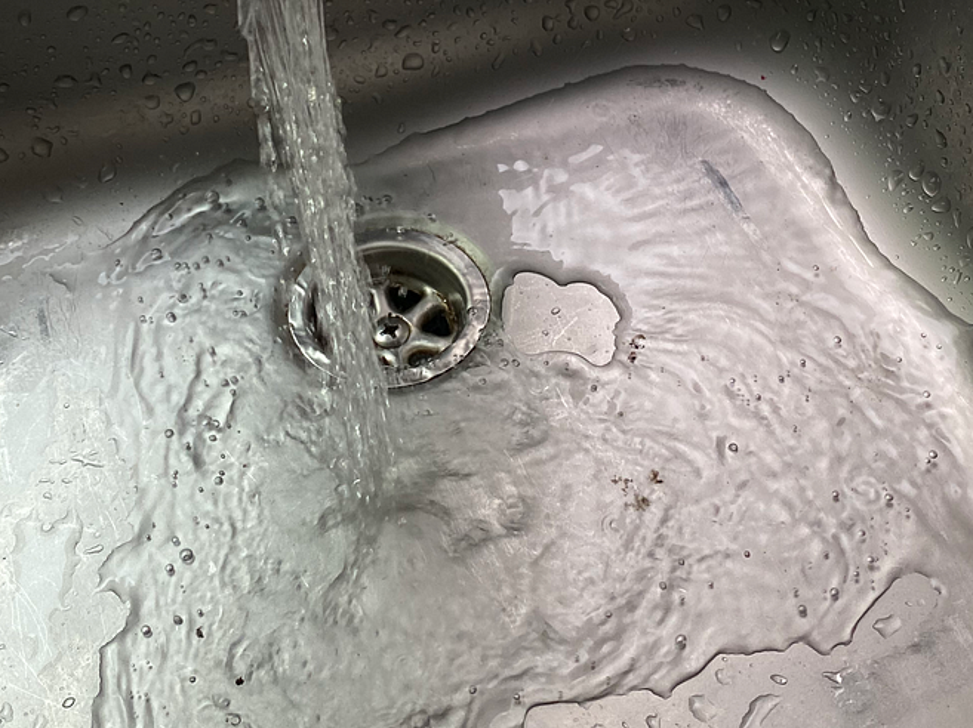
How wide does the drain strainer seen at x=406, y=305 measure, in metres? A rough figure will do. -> 0.05 metres
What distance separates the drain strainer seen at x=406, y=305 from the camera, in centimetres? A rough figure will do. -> 48 centimetres
